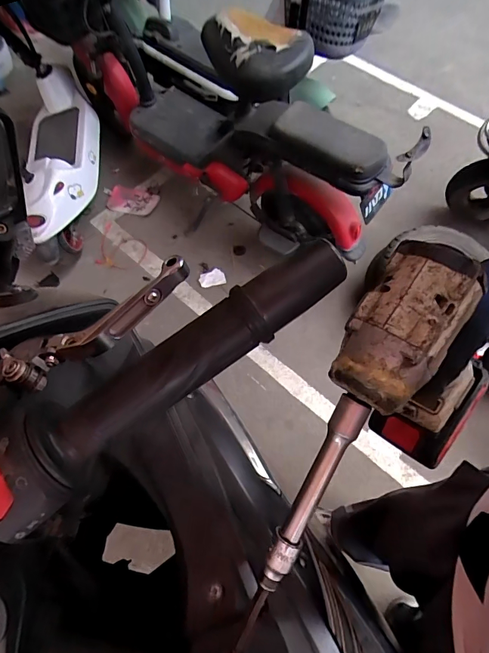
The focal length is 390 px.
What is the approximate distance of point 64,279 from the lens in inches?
48.93

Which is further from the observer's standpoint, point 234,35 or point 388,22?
point 388,22

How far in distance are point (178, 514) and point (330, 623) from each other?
7.70 inches

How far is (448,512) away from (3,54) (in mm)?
1783

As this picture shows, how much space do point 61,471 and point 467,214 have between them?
1.521 meters

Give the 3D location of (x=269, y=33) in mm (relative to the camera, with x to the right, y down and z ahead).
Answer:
(49, -582, 777)

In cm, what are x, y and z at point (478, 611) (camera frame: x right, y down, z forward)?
(18.5, 22.5, 31.0)

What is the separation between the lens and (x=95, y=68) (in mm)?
1175

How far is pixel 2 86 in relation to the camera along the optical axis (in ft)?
4.492

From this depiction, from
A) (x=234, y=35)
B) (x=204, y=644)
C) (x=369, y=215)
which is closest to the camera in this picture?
(x=204, y=644)

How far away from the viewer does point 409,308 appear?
9.61 inches

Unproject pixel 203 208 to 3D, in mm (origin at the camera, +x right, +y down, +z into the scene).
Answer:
(-140, -405, 1340)

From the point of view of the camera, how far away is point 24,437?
0.185 metres

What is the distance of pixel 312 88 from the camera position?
1098 mm

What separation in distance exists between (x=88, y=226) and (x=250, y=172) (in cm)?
56.3

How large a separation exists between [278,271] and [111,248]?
4.062 ft

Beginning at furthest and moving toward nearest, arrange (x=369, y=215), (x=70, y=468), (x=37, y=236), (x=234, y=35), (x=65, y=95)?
(x=65, y=95)
(x=37, y=236)
(x=369, y=215)
(x=234, y=35)
(x=70, y=468)

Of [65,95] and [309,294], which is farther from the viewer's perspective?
[65,95]

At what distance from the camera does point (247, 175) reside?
1252 mm

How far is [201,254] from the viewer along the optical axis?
137.4 cm

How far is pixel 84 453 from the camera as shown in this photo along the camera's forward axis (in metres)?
0.198

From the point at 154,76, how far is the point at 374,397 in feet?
4.659
